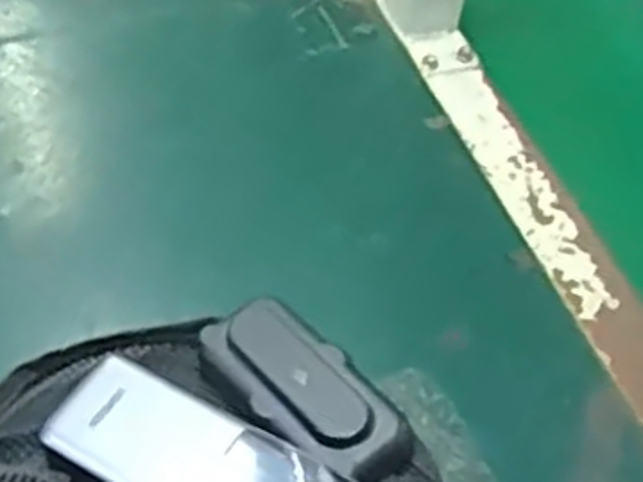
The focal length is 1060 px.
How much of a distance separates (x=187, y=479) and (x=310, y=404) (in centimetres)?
6.5

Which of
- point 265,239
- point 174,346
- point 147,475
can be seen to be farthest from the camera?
point 265,239

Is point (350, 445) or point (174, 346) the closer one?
point (350, 445)

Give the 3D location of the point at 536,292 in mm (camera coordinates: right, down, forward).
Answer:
(109, 26, 548)

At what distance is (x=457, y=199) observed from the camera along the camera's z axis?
58.2 centimetres

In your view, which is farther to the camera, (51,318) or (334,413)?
(51,318)

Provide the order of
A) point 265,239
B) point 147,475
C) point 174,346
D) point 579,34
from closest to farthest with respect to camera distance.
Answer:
point 147,475, point 174,346, point 265,239, point 579,34

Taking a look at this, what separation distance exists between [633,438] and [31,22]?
42.4 centimetres

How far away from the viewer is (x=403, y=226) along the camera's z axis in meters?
0.569

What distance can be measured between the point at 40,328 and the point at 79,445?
11.6 centimetres

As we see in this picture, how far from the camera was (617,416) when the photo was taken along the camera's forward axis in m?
0.509

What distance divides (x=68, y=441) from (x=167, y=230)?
16.6 cm

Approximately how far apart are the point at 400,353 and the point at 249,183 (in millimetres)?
130

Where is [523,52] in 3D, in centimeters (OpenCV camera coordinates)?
(14.9, -13.9, 79.7)

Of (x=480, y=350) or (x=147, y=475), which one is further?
(x=480, y=350)

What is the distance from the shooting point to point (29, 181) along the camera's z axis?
22.69 inches

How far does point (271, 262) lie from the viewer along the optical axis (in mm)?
551

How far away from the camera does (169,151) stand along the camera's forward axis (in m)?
0.591

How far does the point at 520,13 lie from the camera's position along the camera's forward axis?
0.794m

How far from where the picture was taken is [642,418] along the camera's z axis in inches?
20.19

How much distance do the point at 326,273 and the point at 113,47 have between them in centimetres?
21.3

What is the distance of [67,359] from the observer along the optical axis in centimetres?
48.3

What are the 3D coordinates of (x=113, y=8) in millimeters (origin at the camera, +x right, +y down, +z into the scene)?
(-134, -150, 673)
